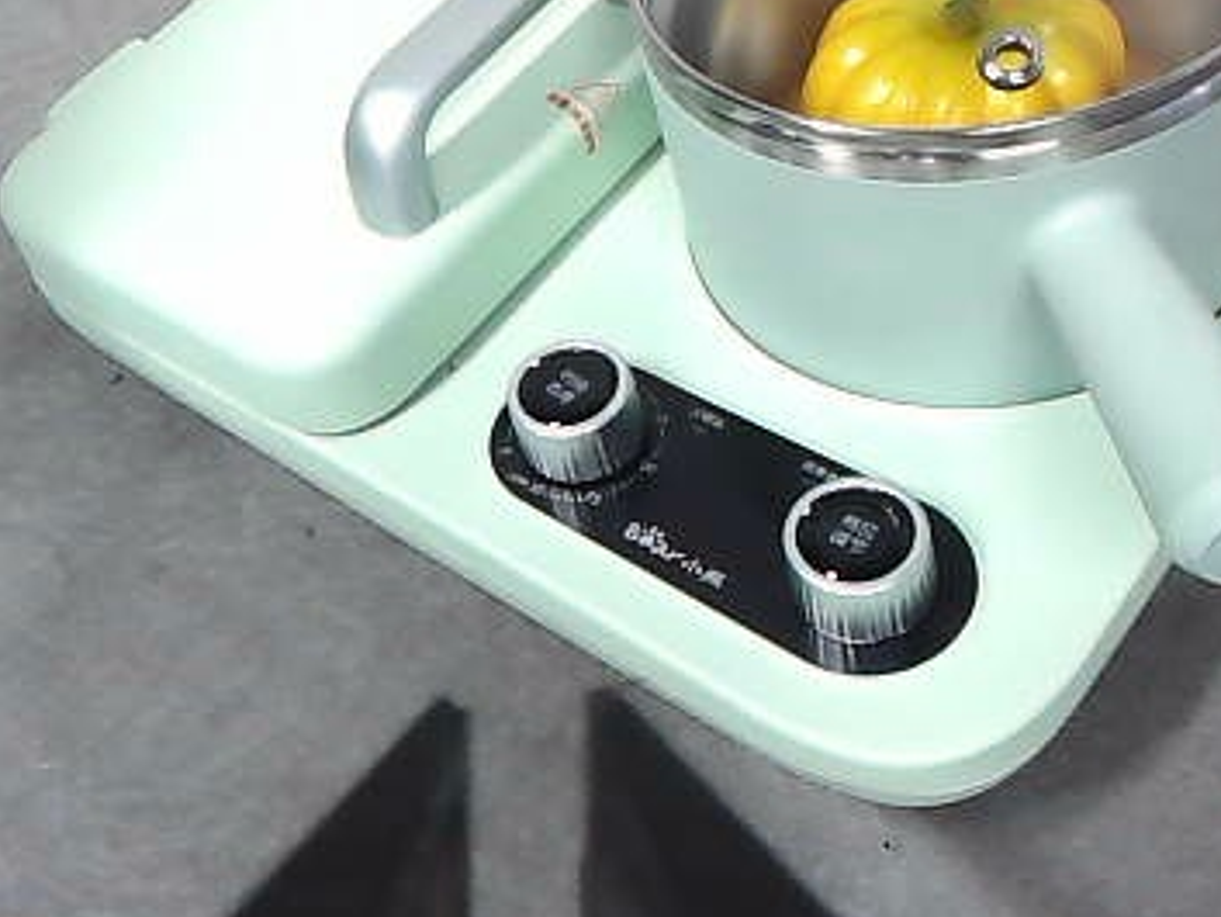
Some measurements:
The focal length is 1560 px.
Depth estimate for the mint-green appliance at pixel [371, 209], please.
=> The mint-green appliance at pixel [371, 209] sits about 16.6 inches away.
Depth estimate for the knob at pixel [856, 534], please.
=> The knob at pixel [856, 534] sits about 13.9 inches away.
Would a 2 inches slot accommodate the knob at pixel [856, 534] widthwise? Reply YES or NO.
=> YES
